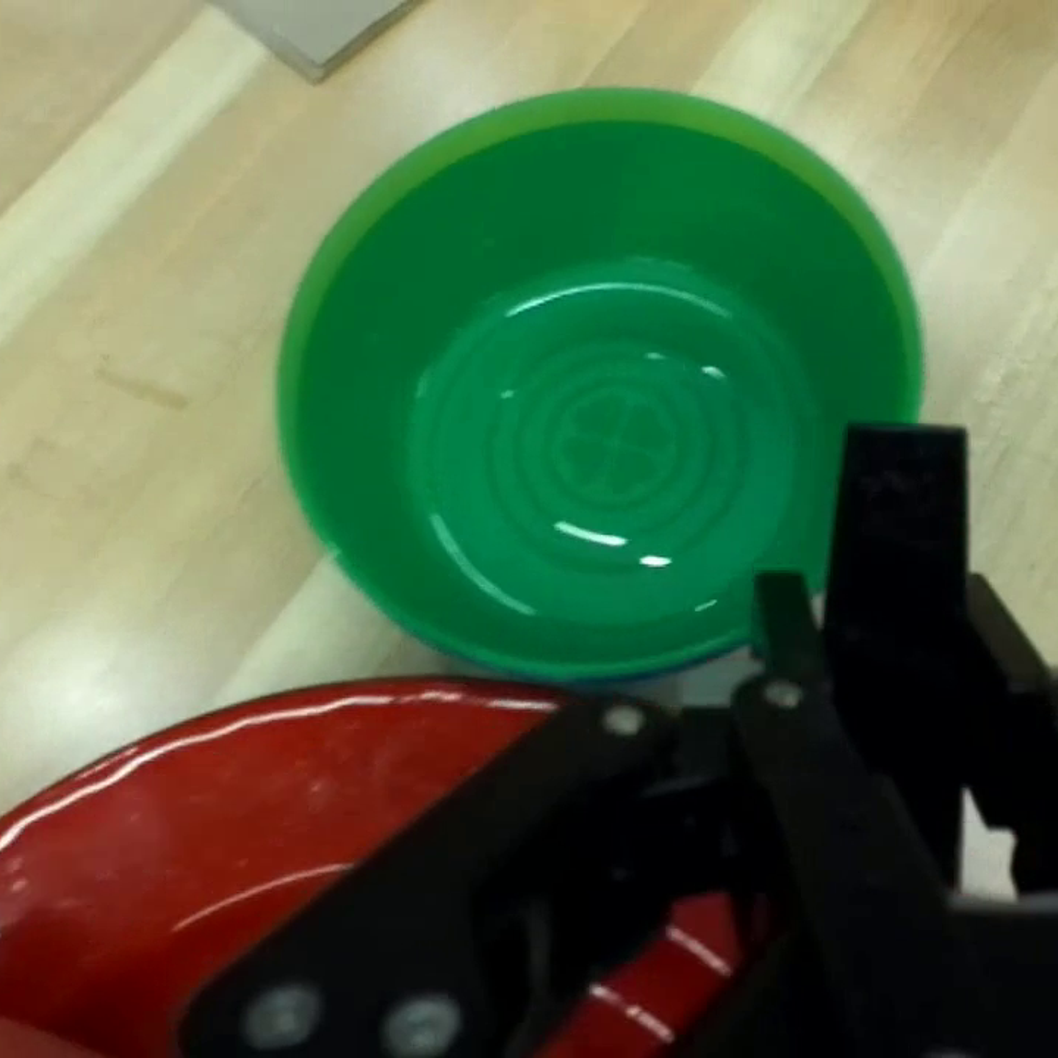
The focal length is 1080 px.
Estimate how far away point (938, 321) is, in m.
0.268
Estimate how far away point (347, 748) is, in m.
0.201
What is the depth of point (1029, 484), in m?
0.252
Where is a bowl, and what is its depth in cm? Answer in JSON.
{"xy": [625, 425], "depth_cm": 24.8}
